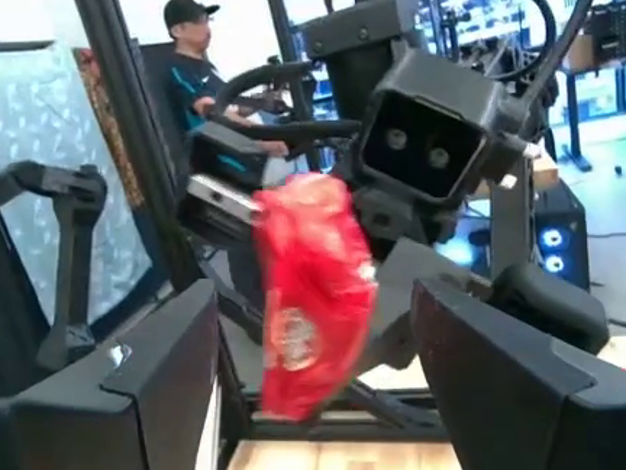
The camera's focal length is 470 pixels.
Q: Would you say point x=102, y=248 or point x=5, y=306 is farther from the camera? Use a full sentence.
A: Of the two, point x=102, y=248 and point x=5, y=306, the farther is point x=102, y=248.
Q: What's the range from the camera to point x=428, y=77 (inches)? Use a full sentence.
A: Point x=428, y=77 is at a depth of 7.1in.
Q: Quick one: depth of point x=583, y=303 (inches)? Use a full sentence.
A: Point x=583, y=303 lies at roughly 7.1in from the camera.
